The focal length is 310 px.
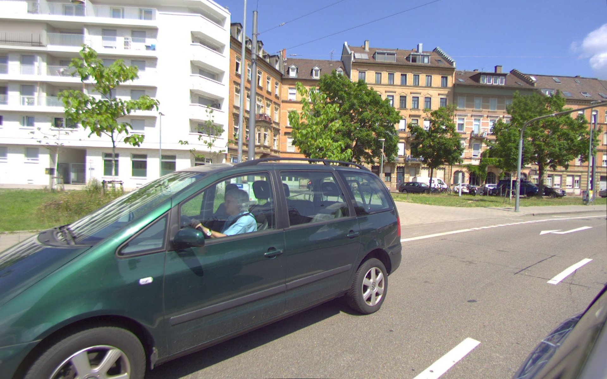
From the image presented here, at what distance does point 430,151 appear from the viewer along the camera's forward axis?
31340mm

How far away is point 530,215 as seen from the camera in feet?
56.2

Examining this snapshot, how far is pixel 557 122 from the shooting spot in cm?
3030

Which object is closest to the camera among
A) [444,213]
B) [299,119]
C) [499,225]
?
[499,225]

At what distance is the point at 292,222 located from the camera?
4.12 m

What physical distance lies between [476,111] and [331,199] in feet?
173

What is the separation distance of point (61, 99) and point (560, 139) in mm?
37743

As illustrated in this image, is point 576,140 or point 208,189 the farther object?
point 576,140

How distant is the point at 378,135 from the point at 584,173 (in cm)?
4390

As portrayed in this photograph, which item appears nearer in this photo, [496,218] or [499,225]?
[499,225]

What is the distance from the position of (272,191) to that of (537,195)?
3912 cm

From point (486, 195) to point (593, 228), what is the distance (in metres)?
23.4

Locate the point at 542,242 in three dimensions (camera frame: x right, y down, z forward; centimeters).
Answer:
(673, 150, 869)

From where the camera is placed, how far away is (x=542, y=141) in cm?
3001

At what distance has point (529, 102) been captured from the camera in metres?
30.5

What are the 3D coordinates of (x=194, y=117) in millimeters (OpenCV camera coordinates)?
(-10288, -6442, 30742)

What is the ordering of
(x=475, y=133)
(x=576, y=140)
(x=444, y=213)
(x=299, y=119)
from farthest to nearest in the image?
(x=475, y=133) → (x=576, y=140) → (x=444, y=213) → (x=299, y=119)

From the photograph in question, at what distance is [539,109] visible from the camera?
3042cm

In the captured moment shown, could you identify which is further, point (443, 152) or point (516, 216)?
point (443, 152)

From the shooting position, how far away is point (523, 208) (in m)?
20.5

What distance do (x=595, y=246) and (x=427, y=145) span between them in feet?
78.9

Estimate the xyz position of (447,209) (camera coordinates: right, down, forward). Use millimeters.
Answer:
(8253, 1292, 17512)

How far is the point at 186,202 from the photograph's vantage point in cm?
237
